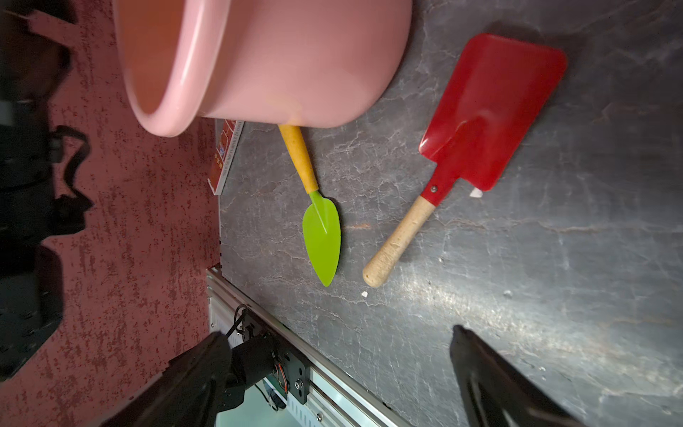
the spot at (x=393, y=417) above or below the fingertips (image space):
below
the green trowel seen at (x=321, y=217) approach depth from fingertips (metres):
0.213
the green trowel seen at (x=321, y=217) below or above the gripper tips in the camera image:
above
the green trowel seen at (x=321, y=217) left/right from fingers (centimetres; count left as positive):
+2.3
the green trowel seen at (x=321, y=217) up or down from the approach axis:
down
